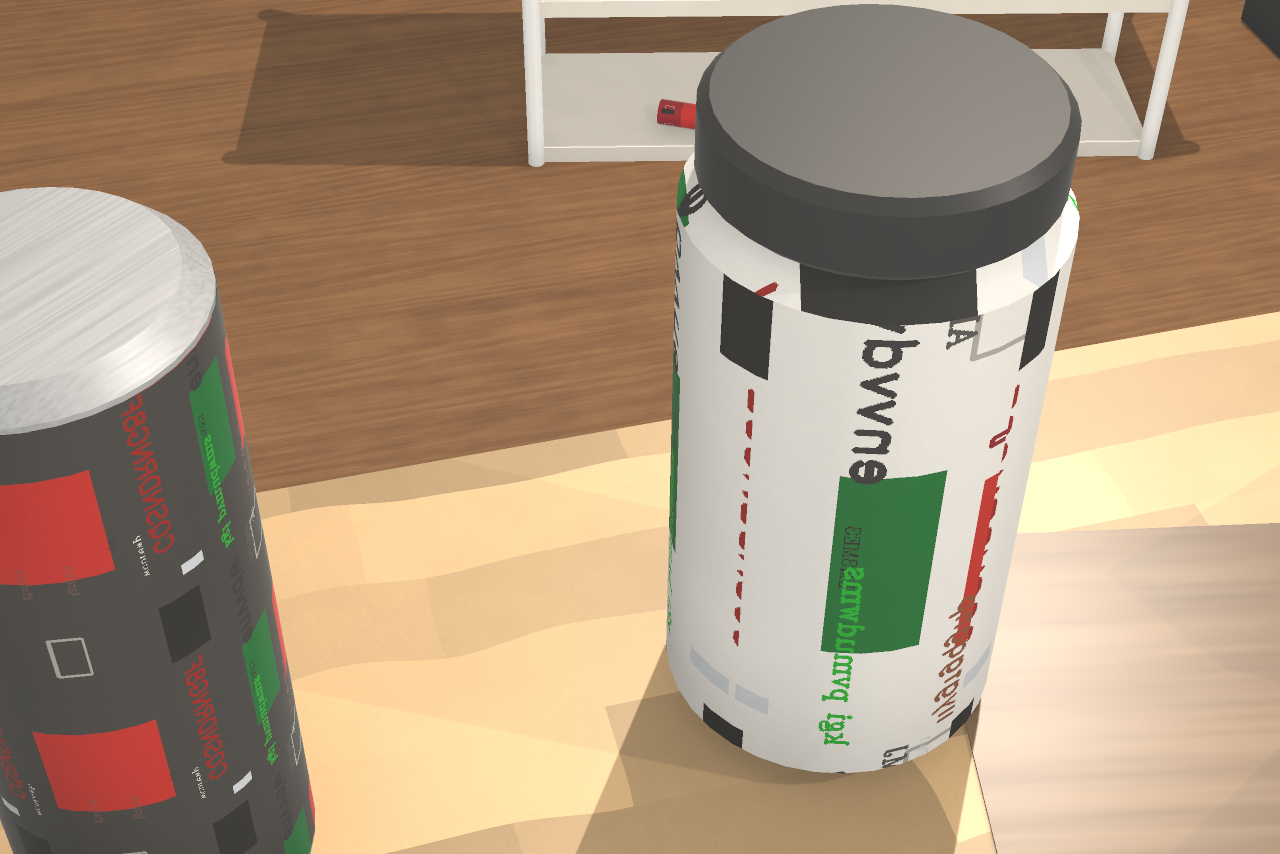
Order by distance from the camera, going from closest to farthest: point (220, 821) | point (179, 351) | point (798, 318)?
point (179, 351)
point (798, 318)
point (220, 821)

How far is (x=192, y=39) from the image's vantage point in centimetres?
205.6

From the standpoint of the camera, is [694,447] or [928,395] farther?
[694,447]

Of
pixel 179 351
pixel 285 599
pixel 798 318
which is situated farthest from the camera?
pixel 285 599

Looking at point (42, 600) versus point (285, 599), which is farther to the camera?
point (285, 599)

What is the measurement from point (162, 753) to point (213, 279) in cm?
7.8

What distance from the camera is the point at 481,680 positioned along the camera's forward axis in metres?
0.38

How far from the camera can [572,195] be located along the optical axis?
72.34 inches

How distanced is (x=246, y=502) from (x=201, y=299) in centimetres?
3.8

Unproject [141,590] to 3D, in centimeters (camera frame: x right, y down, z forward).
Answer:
(-7.2, 2.3, 26.4)

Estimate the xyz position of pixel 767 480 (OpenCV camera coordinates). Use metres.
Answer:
(0.021, 0.009, 0.305)

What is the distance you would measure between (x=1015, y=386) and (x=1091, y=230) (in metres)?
1.56

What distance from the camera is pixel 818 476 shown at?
0.30 m

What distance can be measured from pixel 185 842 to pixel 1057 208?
0.17 metres

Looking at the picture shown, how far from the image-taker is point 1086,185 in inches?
73.08

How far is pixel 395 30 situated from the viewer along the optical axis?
6.803ft

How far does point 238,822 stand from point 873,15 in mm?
171

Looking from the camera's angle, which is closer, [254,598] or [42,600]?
[42,600]

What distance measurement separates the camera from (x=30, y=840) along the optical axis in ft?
1.00

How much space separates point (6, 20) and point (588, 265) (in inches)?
31.83

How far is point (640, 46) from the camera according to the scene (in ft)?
6.73

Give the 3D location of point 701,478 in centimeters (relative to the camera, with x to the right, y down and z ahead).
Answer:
(1.1, 0.9, 31.9)

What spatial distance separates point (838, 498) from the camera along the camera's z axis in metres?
0.30
